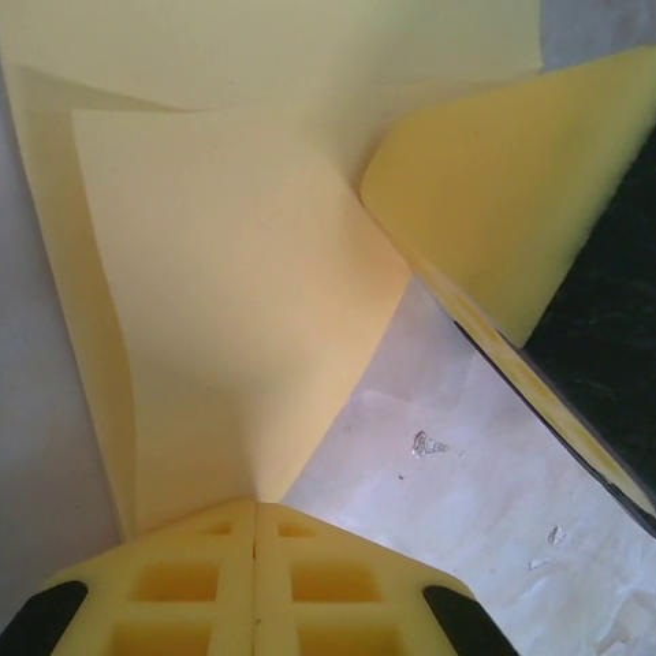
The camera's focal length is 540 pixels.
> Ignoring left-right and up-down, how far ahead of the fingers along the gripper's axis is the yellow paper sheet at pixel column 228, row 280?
0.008 m
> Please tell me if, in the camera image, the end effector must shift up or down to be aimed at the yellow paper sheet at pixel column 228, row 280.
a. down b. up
b
